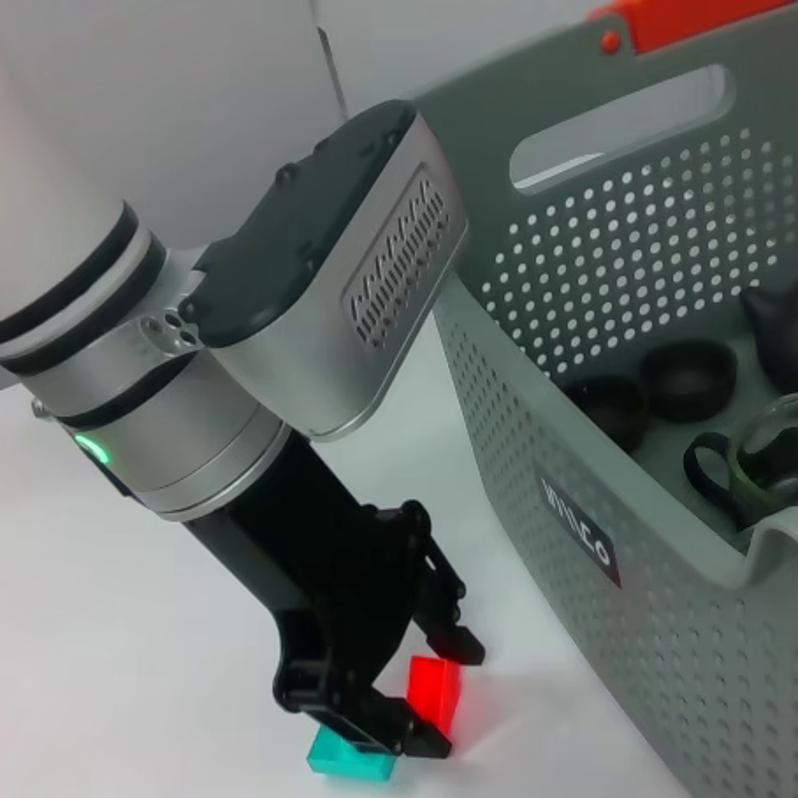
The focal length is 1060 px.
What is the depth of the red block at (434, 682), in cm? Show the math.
Physical span ~ 2.3 cm
Edges: (428, 719), (438, 659)
Span in the image = sqrt((438 - 428)**2 + (719 - 659)**2) = 61 px
Distance from the camera = focal length * physical span / span in the image = 1060 * 2.3 / 61 = 40.0 cm
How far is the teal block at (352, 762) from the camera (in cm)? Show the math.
Physical span ~ 3.2 cm
Edges: (311, 745), (387, 778)
Span in the image = sqrt((387 - 311)**2 + (778 - 745)**2) = 83 px
Distance from the camera = focal length * physical span / span in the image = 1060 * 3.2 / 83 = 40.9 cm
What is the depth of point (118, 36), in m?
0.72
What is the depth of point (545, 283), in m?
0.50
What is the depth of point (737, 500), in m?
0.43
